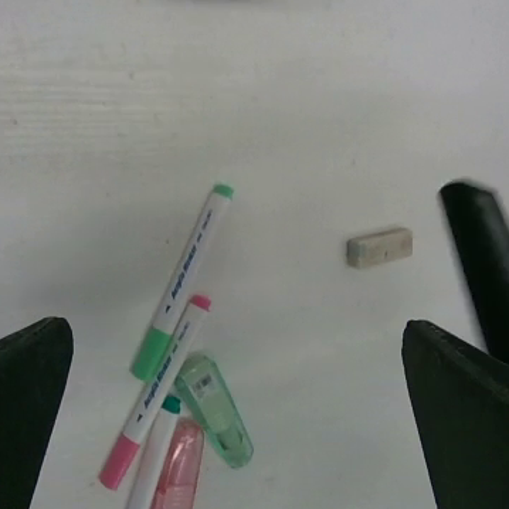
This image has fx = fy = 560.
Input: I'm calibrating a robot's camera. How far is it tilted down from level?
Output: 57 degrees
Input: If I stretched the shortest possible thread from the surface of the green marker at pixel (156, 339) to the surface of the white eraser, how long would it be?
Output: 10.0 cm
